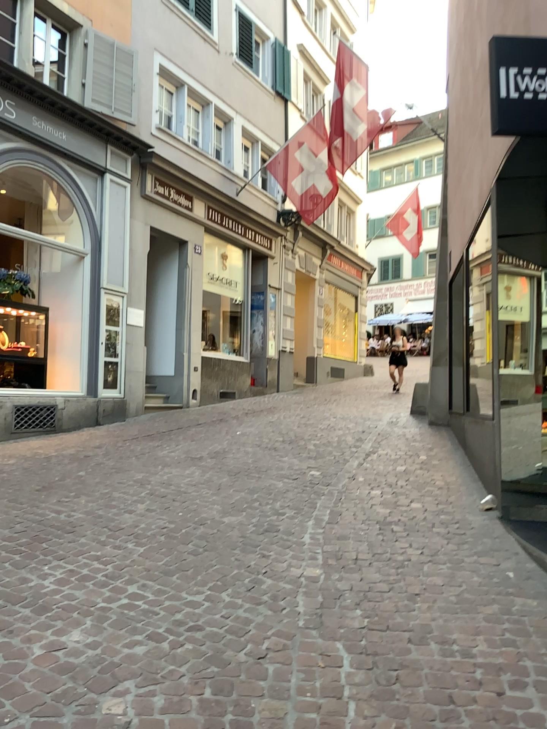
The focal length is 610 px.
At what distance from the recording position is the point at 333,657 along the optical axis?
2479 mm

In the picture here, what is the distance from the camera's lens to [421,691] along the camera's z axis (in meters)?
2.26

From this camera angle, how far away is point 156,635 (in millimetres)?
2537

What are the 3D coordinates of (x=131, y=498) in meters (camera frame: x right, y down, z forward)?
(-1.07, 1.08, 4.61)

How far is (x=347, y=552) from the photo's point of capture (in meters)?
3.66

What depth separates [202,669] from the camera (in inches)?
91.7

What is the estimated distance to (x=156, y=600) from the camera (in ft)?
9.36

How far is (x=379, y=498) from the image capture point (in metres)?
4.84

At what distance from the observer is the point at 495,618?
281 cm

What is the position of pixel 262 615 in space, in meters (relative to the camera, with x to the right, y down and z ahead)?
(-0.05, 1.20, 2.82)

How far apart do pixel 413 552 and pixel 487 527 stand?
78 centimetres

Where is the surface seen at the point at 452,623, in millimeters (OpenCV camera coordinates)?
(821, 1214, 2756)

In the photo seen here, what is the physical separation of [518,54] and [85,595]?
3214mm

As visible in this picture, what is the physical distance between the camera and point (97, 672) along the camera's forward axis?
2242mm
